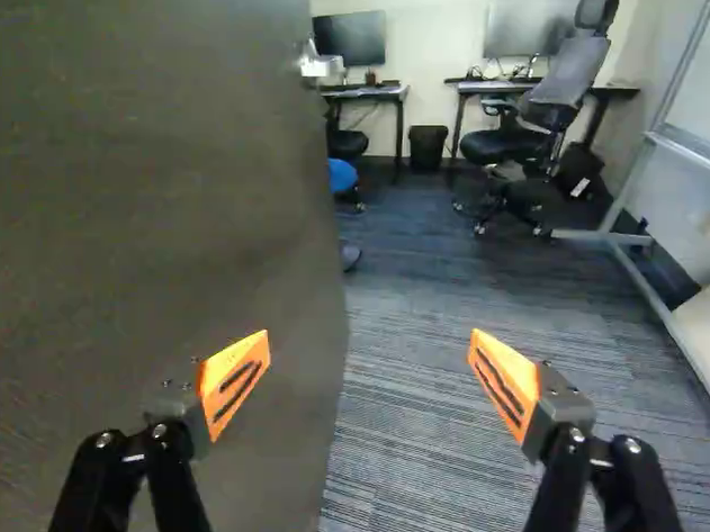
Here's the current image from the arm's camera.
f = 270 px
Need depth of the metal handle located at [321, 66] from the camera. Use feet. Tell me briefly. I'd estimate 1.8 feet.
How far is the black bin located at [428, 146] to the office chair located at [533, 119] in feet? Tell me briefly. It's about 3.7 feet.
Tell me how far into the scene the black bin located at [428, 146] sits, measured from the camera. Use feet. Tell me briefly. Roughly 8.7 feet.
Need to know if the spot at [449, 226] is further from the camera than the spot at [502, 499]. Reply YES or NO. YES
